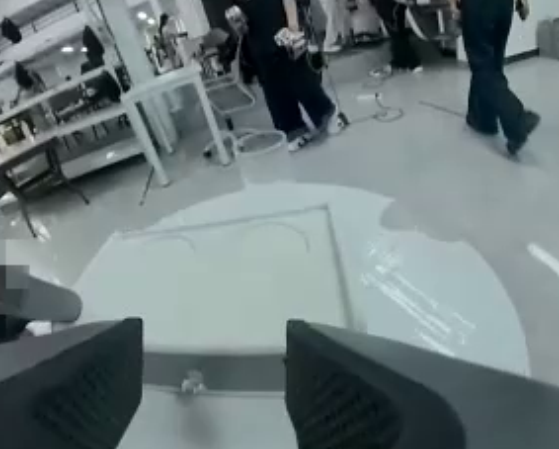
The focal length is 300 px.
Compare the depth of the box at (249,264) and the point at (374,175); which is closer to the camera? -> It's the box at (249,264).
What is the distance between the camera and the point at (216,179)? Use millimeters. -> I'd say 2072 millimeters.
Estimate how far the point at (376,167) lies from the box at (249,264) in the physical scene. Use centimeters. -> 167.8 centimeters
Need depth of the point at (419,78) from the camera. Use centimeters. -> About 281.4 centimeters.
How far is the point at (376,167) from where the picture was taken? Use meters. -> The camera is 1.768 meters from the point at (376,167).
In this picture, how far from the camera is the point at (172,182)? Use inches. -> 85.8 inches from the camera.
